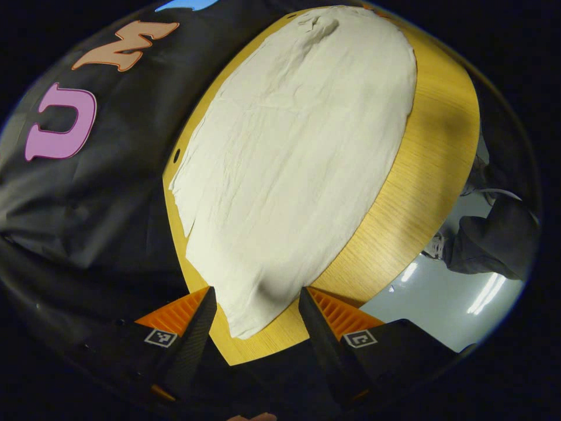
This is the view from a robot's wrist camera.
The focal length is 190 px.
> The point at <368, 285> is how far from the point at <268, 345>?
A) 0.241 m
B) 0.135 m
B
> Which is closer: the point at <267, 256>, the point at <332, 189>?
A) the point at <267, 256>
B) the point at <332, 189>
B
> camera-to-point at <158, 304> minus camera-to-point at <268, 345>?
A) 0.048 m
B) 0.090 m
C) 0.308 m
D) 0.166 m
C
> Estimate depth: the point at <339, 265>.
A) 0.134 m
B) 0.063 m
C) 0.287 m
A
